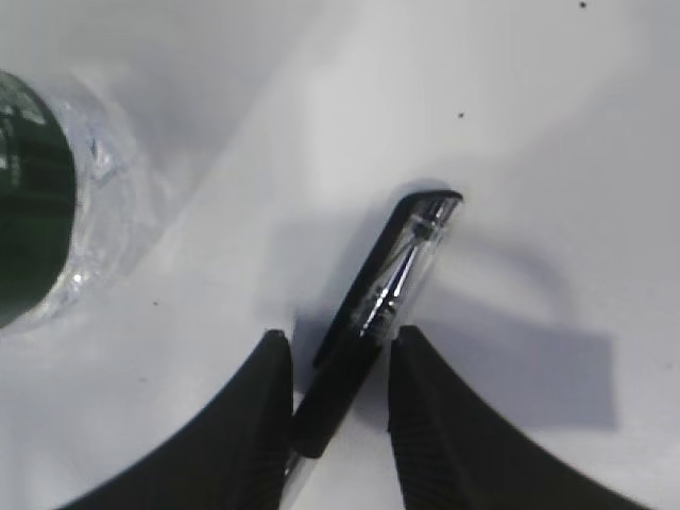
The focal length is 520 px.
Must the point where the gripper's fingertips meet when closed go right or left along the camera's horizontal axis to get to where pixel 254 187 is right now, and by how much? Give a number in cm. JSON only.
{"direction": "left", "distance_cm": 2.1}

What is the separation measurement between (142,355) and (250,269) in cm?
3.7

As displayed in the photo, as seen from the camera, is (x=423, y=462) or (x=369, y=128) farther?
(x=369, y=128)

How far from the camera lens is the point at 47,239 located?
10.0 cm

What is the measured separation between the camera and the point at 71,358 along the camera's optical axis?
0.139 meters

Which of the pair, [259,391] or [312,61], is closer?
[259,391]

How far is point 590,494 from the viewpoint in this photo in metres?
0.061

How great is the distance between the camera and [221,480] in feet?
0.213

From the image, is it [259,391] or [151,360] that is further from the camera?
[151,360]

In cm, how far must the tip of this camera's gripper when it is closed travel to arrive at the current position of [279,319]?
1.7

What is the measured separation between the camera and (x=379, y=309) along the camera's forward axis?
0.122m

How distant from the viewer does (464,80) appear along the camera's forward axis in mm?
123

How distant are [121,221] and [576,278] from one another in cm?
10.9

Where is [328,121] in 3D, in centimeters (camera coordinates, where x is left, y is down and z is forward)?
(0.3, -2.8, 12.8)

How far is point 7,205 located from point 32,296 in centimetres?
2.3

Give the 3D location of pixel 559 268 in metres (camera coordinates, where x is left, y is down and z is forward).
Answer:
(-0.049, 0.008, 0.119)

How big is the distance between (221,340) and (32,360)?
54mm

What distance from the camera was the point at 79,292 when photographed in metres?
0.125

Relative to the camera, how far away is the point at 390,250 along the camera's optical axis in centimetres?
12.2

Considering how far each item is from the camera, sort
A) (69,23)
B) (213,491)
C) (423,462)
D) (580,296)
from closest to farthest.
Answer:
(213,491), (423,462), (580,296), (69,23)

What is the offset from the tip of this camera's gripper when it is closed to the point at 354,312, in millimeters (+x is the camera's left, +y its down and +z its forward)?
(-4, -7, 2)

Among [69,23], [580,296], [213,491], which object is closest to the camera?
[213,491]

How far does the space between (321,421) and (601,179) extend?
0.084m

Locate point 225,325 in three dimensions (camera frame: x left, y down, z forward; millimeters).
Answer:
(29, 23, 132)

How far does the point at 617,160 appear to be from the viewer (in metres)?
0.117

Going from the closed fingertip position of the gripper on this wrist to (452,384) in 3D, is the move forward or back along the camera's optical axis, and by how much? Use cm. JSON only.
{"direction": "back", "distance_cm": 3.0}

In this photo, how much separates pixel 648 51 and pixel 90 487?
6.80 inches
